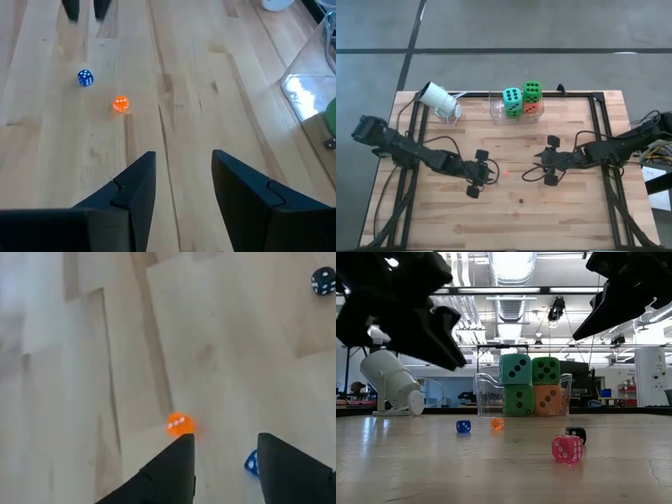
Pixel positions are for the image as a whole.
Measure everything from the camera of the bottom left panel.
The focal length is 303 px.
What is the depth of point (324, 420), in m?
0.18
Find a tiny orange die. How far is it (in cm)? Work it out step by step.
Pixel: (178, 423)
Opposite edges: (167, 424), (194, 424)
Size in the image = 194 − 167 = 27 px
Physical size ≈ 1.8 cm
Depth = focal length × physical size / size in the image = 303 × 1.8 / 27 = 20.2 cm
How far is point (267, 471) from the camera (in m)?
0.09
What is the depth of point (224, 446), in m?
0.19
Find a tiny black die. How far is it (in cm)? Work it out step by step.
Pixel: (323, 280)
Opposite edges: (324, 267), (324, 295)
Size in the image = 295 − 267 = 28 px
Physical size ≈ 1.9 cm
Depth = focal length × physical size / size in the image = 303 × 1.9 / 28 = 20.6 cm
